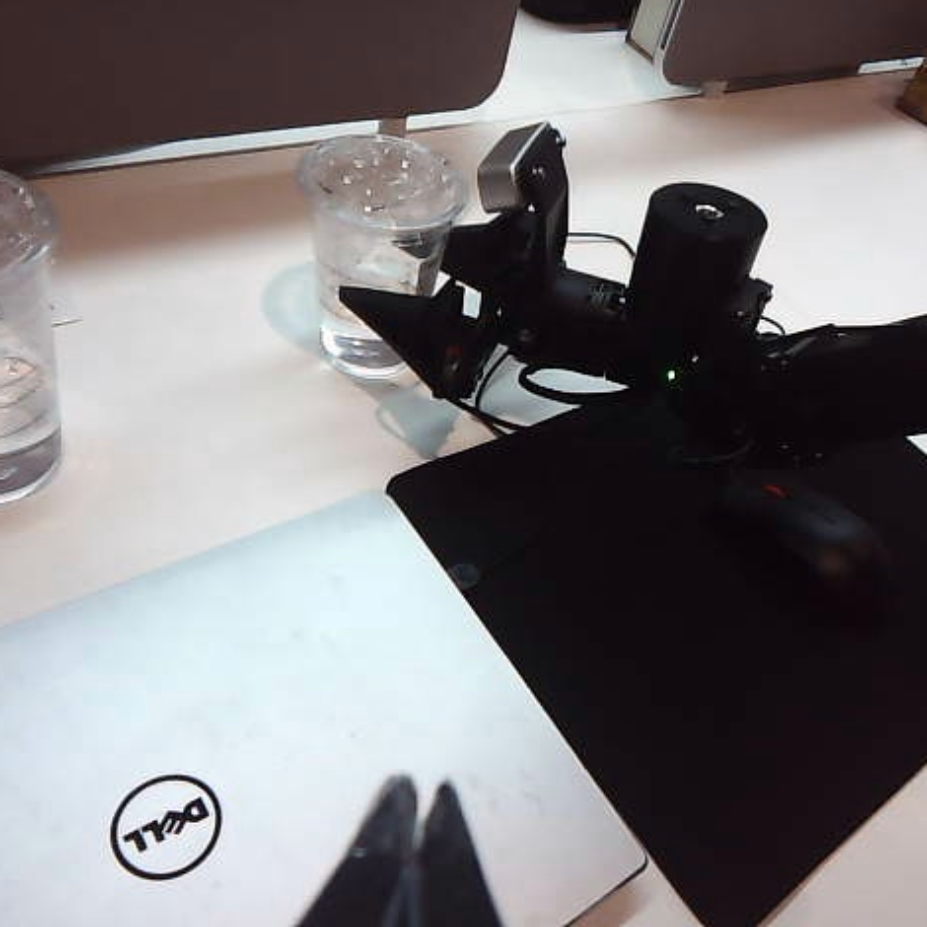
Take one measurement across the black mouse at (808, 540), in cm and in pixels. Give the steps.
True span ≈ 5.4 cm
Opposite edges: (786, 573), (835, 501)
Span in pixels = √((835 - 786)² + (573 - 501)²) = 87 px
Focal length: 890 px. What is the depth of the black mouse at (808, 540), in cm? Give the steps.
Distance from the camera = focal length × true span / span in pixels = 890 × 5.4 / 87 = 55.2 cm
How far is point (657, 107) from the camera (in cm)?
93.8
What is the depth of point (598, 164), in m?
0.829
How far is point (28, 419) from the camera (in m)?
0.427
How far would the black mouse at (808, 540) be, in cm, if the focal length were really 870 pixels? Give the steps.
Distance from the camera = focal length × true span / span in pixels = 870 × 5.4 / 87 = 54.0 cm
